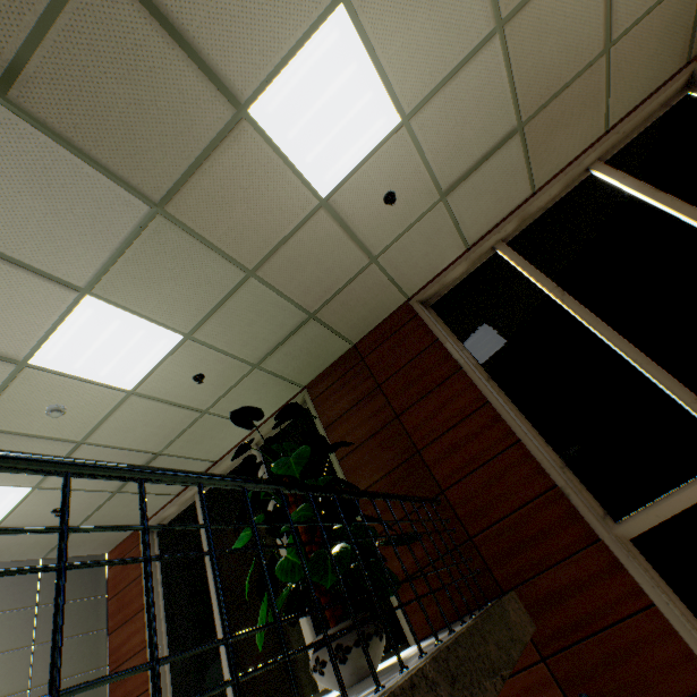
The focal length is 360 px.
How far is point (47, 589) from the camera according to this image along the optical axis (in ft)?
18.4

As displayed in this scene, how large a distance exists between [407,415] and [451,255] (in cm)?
214

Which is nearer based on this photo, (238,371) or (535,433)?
(535,433)

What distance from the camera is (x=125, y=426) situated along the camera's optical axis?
4.49 meters

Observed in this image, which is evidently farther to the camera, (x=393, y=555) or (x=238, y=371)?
(x=238, y=371)

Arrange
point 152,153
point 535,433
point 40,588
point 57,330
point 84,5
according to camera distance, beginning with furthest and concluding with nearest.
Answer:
point 40,588 > point 535,433 > point 57,330 > point 152,153 > point 84,5

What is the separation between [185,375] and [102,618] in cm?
486

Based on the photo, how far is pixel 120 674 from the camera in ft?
3.06

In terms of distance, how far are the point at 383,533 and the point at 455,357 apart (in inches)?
85.1

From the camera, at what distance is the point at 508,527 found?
3.41 m

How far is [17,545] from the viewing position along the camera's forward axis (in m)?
5.30

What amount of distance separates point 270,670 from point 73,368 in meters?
4.16

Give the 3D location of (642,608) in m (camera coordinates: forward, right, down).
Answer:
(2.75, 2.26, 2.00)

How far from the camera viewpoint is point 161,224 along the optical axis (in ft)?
9.93

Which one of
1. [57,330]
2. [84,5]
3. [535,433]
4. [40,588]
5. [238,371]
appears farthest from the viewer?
[40,588]

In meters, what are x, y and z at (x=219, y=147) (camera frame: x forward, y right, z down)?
(2.81, -0.99, -1.54)

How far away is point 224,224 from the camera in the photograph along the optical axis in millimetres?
3240

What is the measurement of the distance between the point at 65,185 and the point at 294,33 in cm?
191

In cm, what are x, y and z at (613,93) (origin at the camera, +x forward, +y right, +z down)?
(396, 289, -277)

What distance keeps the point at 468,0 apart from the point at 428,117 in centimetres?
78

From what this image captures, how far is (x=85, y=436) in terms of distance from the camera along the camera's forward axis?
4.36 metres

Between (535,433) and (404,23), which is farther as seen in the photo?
(535,433)

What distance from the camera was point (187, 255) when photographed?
3298 millimetres
